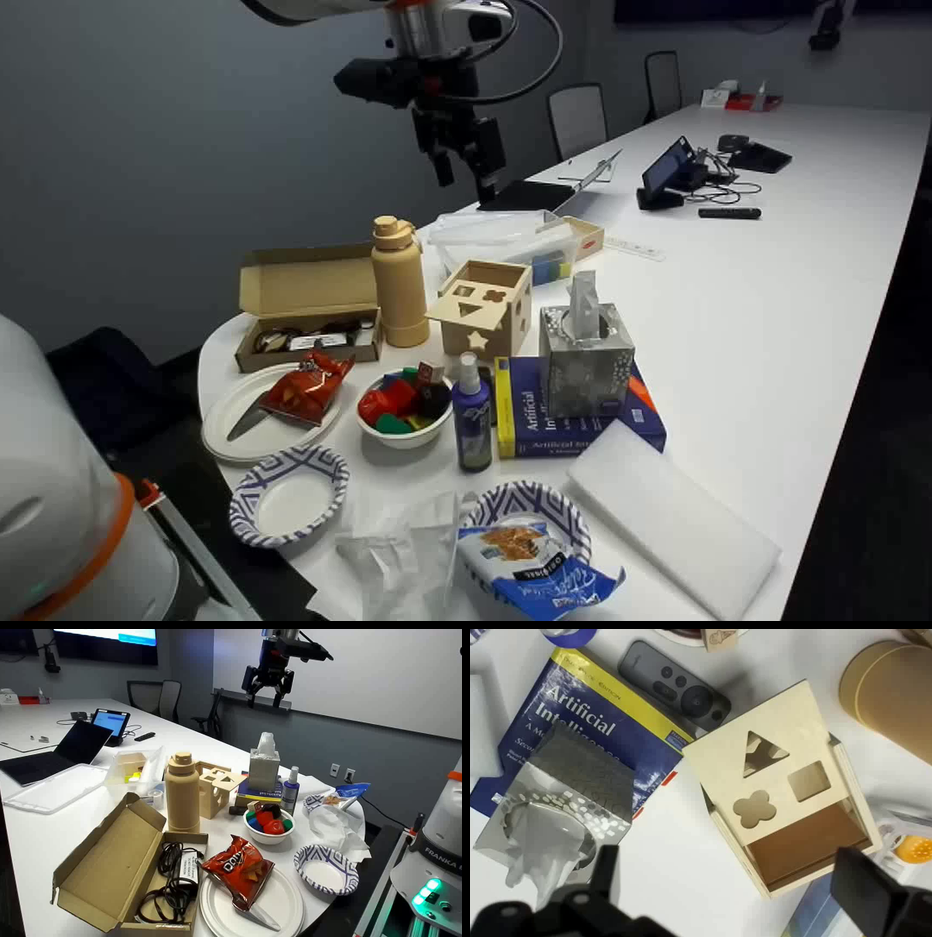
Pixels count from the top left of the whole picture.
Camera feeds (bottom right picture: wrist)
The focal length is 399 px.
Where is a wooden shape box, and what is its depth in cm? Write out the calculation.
Pixel: (777, 765)
Endpoints: (718, 827), (846, 761)
Apparent size = √((846 − 718)² + (827 − 761)²) = 144 px
True size ≈ 13.7 cm
Distance from the camera = focal length × true size / apparent size = 399 × 13.7 / 144 = 38.0 cm
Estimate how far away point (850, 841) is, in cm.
44.3
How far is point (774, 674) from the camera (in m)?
0.468
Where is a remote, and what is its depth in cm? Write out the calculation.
Pixel: (674, 687)
Endpoints: (663, 702), (686, 669)
Apparent size = √((686 − 663)² + (702 − 669)²) = 40 px
True size ≈ 4.5 cm
Distance from the camera = focal length × true size / apparent size = 399 × 4.5 / 40 = 44.9 cm
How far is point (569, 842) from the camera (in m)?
0.357
